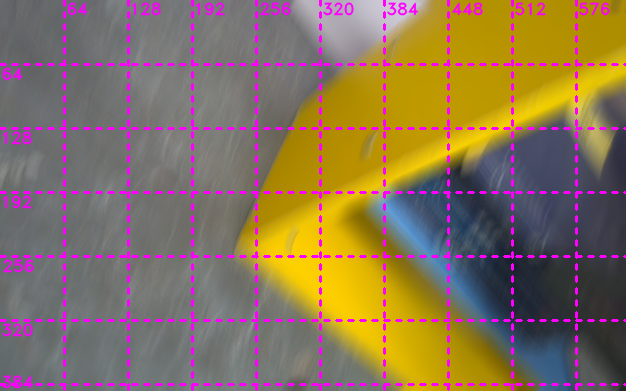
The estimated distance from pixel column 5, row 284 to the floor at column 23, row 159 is 0.07 m.
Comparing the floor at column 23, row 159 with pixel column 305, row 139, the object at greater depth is pixel column 305, row 139.
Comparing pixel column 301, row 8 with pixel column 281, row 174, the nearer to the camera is pixel column 281, row 174.
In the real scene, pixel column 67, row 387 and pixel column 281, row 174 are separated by 0.22 m, point to point.
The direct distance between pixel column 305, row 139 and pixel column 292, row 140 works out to 0.03 m.
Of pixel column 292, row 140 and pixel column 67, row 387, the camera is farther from pixel column 292, row 140.
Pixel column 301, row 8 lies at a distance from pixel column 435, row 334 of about 0.44 m.
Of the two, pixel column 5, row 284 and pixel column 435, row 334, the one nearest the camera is pixel column 5, row 284.
